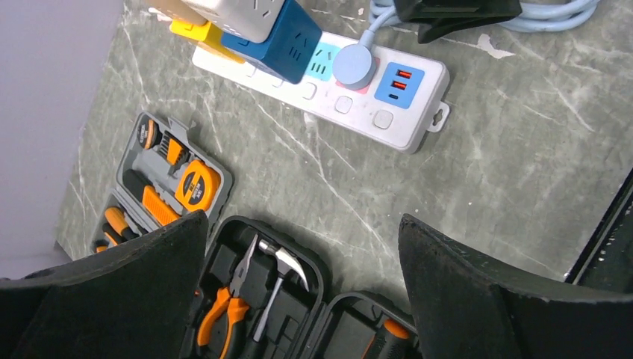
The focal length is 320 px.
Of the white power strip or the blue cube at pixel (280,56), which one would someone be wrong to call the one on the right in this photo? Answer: the blue cube
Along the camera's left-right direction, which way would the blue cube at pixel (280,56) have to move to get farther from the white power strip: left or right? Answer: left
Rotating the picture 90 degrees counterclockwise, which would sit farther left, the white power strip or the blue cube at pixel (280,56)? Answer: the blue cube
